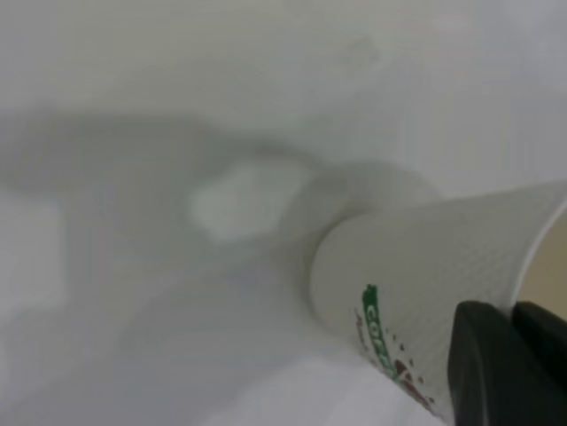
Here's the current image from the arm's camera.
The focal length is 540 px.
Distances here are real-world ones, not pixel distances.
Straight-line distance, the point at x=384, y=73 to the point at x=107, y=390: 19 centimetres.
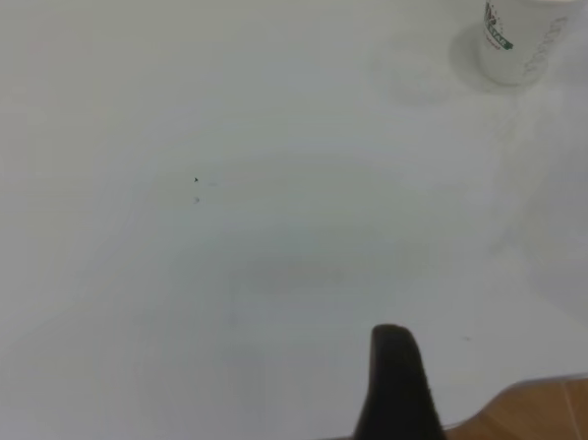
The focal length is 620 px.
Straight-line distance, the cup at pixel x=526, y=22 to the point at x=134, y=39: 37 centimetres.
